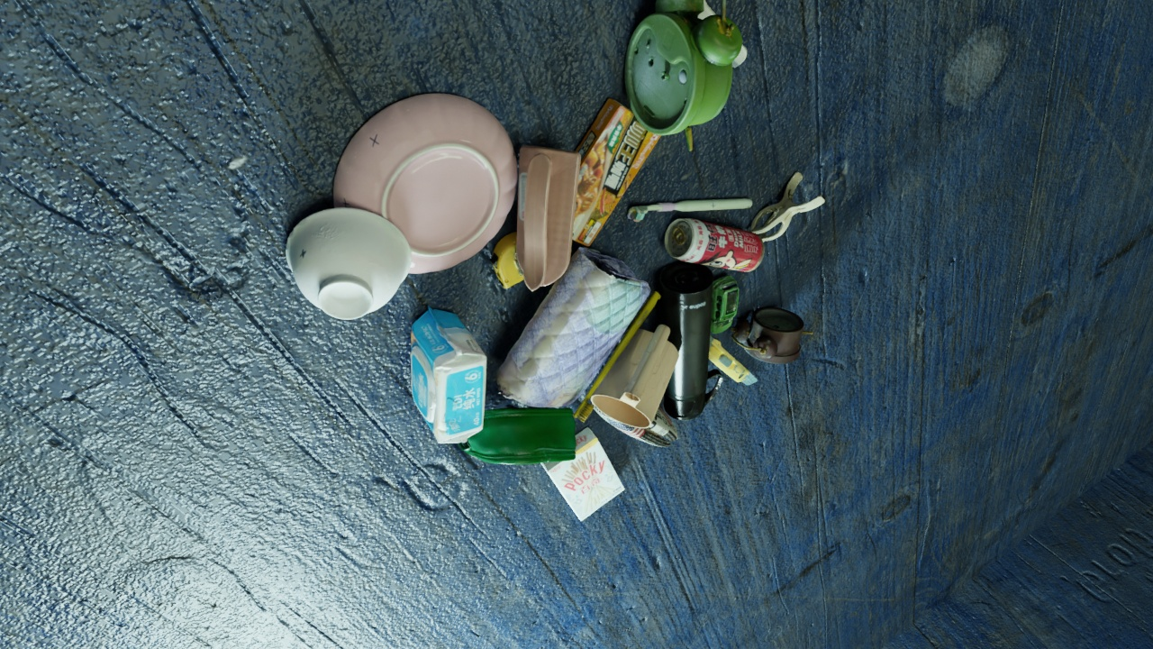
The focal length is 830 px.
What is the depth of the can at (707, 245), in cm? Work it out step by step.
Edge pixels: (664, 234), (763, 257)
Real size across the line of sight ~ 12.8 cm
Size in the image = sqrt((763 - 664)**2 + (257 - 234)**2) = 102 px
Distance from the camera = focal length * real size / size in the image = 830 * 12.8 / 102 = 104.2 cm
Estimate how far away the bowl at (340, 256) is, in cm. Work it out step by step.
Edge pixels: (285, 257), (411, 257)
Real size across the line of sight ~ 11.9 cm
Size in the image = 411 - 285 = 126 px
Distance from the camera = focal length * real size / size in the image = 830 * 11.9 / 126 = 78.4 cm
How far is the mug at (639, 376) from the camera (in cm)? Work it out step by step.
Edge pixels: (666, 325), (603, 414)
Real size across the line of sight ~ 13.9 cm
Size in the image = sqrt((666 - 603)**2 + (414 - 325)**2) = 109 px
Distance from the camera = focal length * real size / size in the image = 830 * 13.9 / 109 = 105.8 cm
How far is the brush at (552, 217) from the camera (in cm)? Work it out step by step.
Edge pixels: (550, 148), (534, 290)
Real size across the line of sight ~ 14.8 cm
Size in the image = sqrt((550 - 534)**2 + (290 - 148)**2) = 143 px
Distance from the camera = focal length * real size / size in the image = 830 * 14.8 / 143 = 85.9 cm
